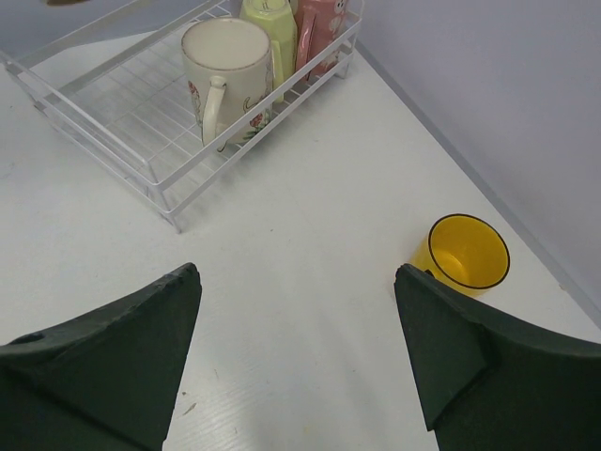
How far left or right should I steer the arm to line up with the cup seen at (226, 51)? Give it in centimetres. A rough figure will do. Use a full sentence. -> The left-right offset of the cup seen at (226, 51) with respect to the end effector is 8 centimetres to the left.
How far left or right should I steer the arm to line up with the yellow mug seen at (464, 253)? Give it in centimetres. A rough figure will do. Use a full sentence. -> The left-right offset of the yellow mug seen at (464, 253) with respect to the end effector is 20 centimetres to the right.
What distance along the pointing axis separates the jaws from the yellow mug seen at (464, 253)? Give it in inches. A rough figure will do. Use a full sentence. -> Looking down the gripper's axis, the fingertips are behind the yellow mug seen at (464, 253) by 7 inches.
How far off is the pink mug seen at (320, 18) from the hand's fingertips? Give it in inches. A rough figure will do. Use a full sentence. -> The separation between the fingertips and the pink mug seen at (320, 18) measures 17 inches.
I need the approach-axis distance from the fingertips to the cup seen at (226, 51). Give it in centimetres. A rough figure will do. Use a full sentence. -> To be level with the cup seen at (226, 51), the gripper must still advance 33 centimetres.
